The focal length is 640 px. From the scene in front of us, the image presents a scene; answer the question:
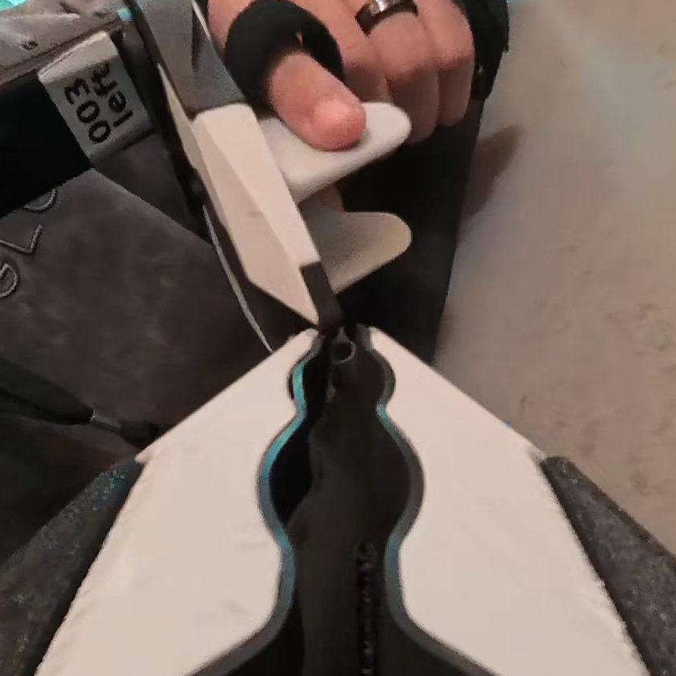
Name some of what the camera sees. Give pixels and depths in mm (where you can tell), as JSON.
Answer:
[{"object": "pin", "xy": [343, 349]}, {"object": "black strap", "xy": [284, 28], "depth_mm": 187}]

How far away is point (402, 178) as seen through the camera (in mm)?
289

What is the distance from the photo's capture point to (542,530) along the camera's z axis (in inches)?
3.16

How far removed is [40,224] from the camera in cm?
32.8

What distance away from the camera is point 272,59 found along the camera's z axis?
18.7 centimetres

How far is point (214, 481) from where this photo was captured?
0.089 metres

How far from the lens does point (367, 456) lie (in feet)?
0.705

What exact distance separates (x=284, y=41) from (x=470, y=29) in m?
0.074

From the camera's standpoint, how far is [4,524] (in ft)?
0.932

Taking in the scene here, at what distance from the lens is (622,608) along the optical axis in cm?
6.9

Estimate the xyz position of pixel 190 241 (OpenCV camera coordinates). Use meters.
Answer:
(-0.081, -0.050, 0.366)

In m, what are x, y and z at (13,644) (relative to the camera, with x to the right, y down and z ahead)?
(-0.035, 0.033, 0.066)
